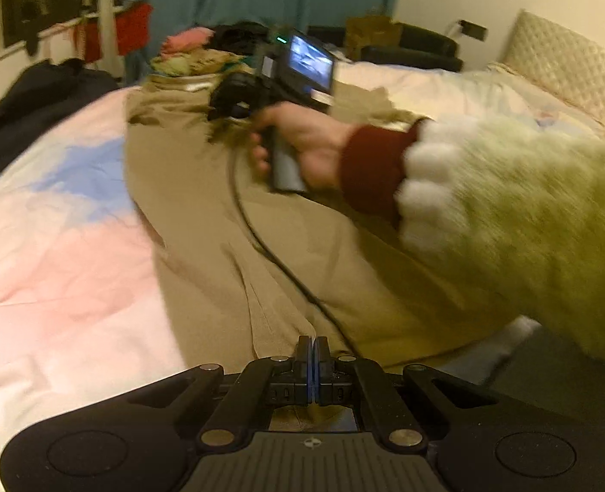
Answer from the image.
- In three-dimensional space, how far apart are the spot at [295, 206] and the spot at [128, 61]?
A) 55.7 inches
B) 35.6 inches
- A)
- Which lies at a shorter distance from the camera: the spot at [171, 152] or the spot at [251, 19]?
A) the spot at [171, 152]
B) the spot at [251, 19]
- A)
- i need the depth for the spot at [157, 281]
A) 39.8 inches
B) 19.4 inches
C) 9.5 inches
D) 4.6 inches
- C)
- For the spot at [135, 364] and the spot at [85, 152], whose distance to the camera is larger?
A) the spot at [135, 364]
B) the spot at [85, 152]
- B)
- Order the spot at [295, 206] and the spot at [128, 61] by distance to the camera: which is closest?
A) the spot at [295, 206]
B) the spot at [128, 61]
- A)
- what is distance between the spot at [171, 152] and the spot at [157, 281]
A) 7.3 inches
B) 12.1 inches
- A)
